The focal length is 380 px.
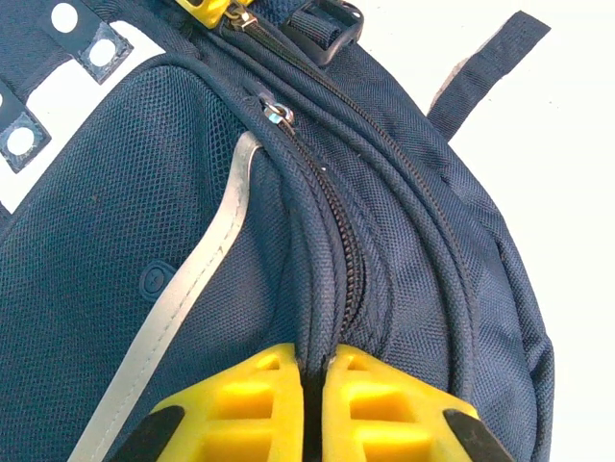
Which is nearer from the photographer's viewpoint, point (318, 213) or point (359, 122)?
point (318, 213)

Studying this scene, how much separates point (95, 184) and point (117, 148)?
1.5 cm

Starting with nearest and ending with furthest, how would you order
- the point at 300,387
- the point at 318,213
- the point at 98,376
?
the point at 300,387
the point at 318,213
the point at 98,376

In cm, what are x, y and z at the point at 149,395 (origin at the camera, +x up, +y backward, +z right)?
(-4.8, -10.8, -4.6)

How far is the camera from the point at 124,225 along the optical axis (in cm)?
12.4

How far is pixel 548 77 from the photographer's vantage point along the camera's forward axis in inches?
9.36

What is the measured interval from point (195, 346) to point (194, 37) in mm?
143

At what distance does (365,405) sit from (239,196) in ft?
0.226

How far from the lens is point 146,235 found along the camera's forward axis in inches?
4.78

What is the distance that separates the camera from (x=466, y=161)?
0.234 metres

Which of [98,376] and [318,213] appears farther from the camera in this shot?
[98,376]

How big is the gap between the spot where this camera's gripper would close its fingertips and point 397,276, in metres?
0.035

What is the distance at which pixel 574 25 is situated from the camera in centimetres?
24.3

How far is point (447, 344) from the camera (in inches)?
4.13

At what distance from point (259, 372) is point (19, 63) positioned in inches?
8.21

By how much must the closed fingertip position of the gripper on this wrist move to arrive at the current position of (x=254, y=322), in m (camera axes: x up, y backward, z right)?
(0.009, -0.010, -0.016)

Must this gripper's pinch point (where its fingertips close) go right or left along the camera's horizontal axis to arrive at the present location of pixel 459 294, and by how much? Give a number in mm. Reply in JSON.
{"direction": "right", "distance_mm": 42}

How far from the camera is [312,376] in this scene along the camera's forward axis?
7.8cm

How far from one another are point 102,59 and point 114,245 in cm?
10.7

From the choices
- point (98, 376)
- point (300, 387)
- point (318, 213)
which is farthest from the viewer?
point (98, 376)

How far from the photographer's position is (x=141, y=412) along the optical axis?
108mm

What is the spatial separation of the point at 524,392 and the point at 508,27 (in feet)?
0.767

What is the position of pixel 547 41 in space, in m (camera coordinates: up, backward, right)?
(0.124, -0.243, 0.158)

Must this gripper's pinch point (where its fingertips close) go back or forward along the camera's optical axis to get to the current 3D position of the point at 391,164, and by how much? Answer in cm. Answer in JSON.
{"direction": "forward", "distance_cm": 3.0}

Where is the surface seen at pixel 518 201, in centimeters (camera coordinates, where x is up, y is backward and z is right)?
(1.7, -22.3, 12.7)

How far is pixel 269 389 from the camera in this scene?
7.0cm

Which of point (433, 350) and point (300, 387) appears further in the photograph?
point (433, 350)
